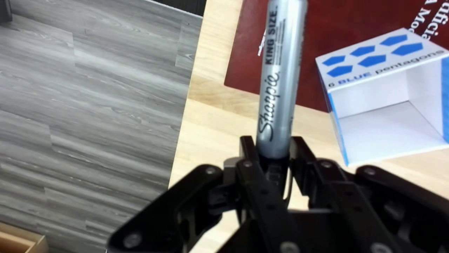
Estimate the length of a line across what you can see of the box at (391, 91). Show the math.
True size ≈ 12.4 cm
Opposite edges: (377, 36), (408, 154)
Apparent size = √((408 - 377)² + (154 - 36)²) = 122 px
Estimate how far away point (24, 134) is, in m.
1.816
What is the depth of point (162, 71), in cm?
133.8
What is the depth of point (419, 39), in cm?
22.2
